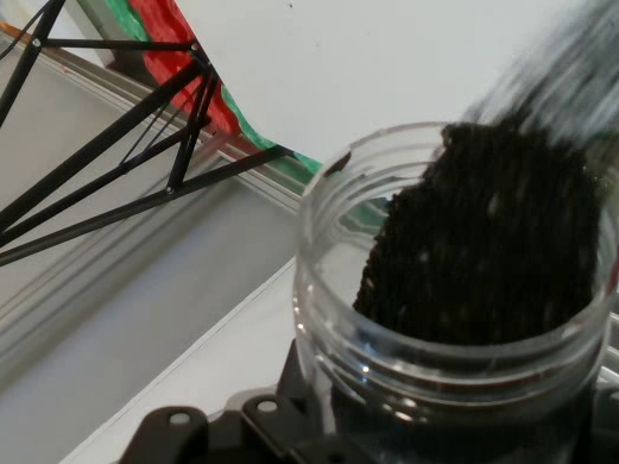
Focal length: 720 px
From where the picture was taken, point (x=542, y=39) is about 37.0 cm away.
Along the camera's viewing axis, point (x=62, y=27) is 137.4 cm out.
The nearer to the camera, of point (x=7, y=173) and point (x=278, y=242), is point (x=278, y=242).
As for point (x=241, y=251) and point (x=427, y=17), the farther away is point (x=241, y=251).
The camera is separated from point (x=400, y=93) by 52.0 cm.
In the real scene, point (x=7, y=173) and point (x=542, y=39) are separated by 145.0 cm, point to point.
